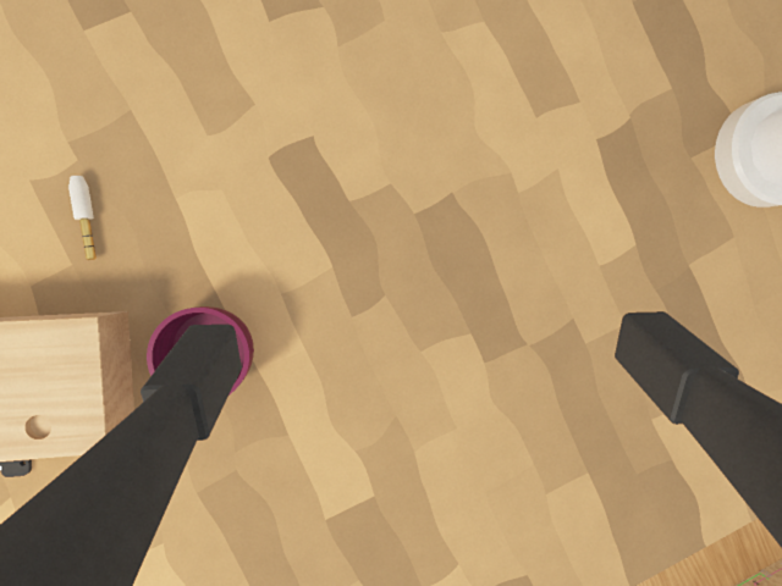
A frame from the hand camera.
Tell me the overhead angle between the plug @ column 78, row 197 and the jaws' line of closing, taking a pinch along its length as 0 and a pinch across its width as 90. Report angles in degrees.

83

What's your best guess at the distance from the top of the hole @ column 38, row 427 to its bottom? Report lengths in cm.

0.5

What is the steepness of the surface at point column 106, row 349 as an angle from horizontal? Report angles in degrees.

90

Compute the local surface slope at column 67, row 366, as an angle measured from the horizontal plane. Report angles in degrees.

0

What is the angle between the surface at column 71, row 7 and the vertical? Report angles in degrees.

90

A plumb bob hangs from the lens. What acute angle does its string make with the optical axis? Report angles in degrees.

7

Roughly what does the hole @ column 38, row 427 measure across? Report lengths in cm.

1.6

